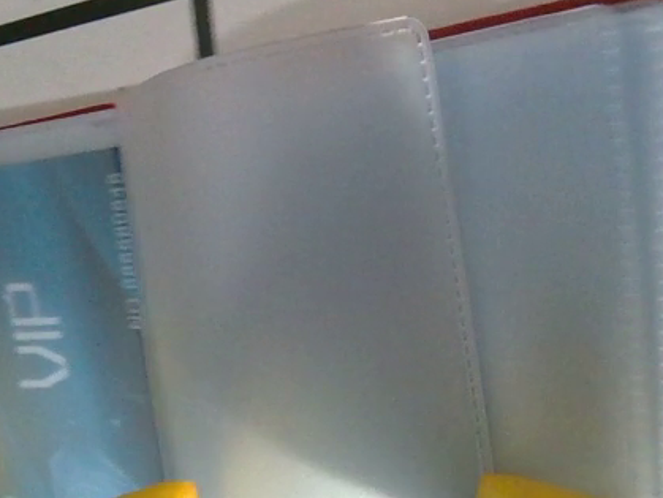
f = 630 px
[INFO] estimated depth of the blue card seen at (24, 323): 11.5 cm
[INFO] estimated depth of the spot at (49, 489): 11.9 cm
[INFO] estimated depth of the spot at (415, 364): 8.8 cm
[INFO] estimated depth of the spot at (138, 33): 11.3 cm
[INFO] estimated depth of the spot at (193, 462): 10.2 cm
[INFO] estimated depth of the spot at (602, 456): 8.3 cm
